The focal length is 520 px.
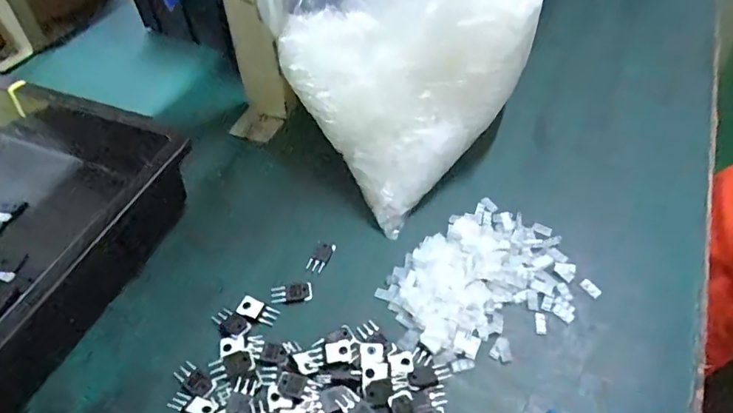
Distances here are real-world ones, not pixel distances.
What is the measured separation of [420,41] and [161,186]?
10.02 inches

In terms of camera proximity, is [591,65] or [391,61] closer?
[391,61]

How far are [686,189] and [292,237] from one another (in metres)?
1.015

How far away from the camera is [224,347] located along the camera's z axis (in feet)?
1.240

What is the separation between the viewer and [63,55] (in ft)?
2.197

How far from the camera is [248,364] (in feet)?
1.212

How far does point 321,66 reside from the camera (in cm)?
45.1

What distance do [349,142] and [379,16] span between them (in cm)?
10.7

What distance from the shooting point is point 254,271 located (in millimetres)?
424

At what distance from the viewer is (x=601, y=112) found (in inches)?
47.69

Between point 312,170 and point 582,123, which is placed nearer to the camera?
point 312,170

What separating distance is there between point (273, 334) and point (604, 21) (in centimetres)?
88.0

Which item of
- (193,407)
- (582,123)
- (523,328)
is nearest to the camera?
(193,407)

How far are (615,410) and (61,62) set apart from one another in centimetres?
70.5

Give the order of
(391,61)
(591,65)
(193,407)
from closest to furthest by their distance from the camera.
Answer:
(193,407)
(391,61)
(591,65)

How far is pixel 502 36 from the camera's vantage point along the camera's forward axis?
42.7cm

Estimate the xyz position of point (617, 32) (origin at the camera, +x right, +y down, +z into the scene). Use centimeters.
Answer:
(50.5, -35.1, 104.7)

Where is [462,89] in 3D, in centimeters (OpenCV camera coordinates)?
(8.1, -9.8, 43.4)

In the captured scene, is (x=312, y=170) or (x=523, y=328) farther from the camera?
(x=312, y=170)

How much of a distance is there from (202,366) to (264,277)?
8.2 centimetres

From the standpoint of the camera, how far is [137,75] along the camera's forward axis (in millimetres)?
609

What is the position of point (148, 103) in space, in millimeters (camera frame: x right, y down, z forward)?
(-233, -110, 555)

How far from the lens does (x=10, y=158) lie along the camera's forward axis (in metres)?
0.509
